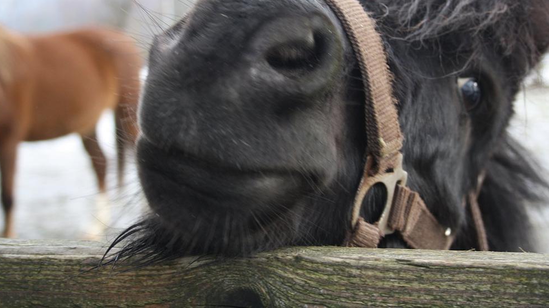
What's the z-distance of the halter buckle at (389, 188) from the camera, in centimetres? 51.5 cm
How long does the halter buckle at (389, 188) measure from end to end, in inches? 2.6 in
